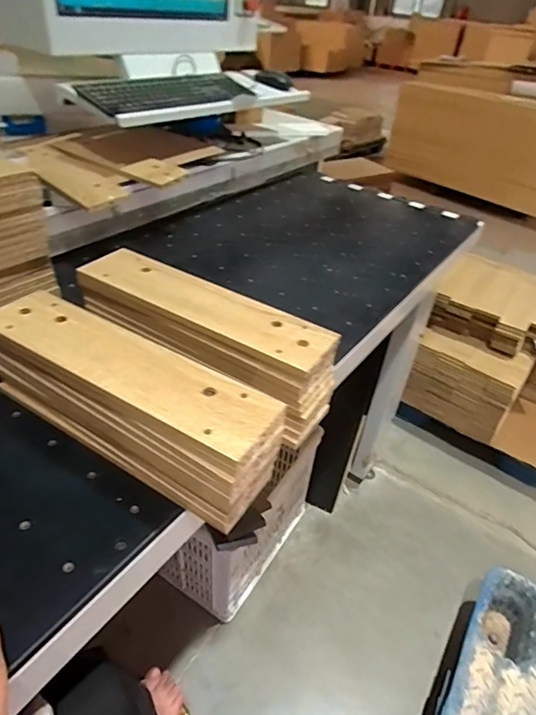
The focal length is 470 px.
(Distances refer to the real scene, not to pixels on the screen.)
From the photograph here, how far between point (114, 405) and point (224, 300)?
8.58 inches

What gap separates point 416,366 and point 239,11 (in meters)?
1.17

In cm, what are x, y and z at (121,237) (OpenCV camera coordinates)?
(-29.7, -24.3, 94.6)

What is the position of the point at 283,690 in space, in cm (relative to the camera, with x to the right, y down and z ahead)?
(4.0, 83.6, 117.0)

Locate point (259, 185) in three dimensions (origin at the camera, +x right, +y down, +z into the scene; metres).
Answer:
(-0.024, -0.466, 1.263)

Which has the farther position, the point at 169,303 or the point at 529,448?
the point at 529,448

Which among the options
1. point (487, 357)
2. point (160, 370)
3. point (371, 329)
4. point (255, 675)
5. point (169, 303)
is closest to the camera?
point (160, 370)

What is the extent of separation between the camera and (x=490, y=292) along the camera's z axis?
5.438ft

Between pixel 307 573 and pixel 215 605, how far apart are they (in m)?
0.30

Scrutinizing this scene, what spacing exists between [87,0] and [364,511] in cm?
149.5

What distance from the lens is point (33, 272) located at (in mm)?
734

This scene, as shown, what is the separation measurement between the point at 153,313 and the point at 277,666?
1050mm

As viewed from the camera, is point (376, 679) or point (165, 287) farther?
point (376, 679)

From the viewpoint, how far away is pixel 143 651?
1.19 metres

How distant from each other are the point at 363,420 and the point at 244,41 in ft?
3.51

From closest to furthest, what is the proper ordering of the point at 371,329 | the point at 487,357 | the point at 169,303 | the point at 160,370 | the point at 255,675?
1. the point at 160,370
2. the point at 169,303
3. the point at 371,329
4. the point at 255,675
5. the point at 487,357

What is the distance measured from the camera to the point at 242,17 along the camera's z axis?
111.1 cm

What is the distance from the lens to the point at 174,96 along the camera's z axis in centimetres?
95.8

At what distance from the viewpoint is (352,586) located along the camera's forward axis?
1.38 meters

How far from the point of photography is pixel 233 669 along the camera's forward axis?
46.78 inches

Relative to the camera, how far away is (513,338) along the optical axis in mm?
1540

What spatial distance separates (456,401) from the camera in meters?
1.61

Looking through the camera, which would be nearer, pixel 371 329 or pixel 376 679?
pixel 371 329
